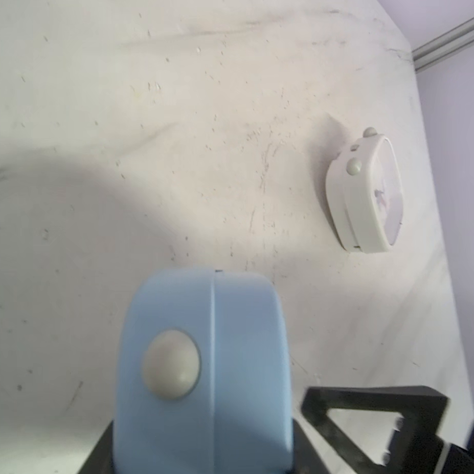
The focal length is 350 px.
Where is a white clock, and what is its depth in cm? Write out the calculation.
Location: (367, 197)
Edges: (355, 141), (373, 252)
Span in pixels = sqrt((373 - 355)^2 + (252 - 141)^2) = 112 px
Actual span: about 9.6 cm
Depth = focal length * actual span / span in pixels = 350 * 9.6 / 112 = 30.0 cm
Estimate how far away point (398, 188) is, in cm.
35.2
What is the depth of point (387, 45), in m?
0.547
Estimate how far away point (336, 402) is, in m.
0.195
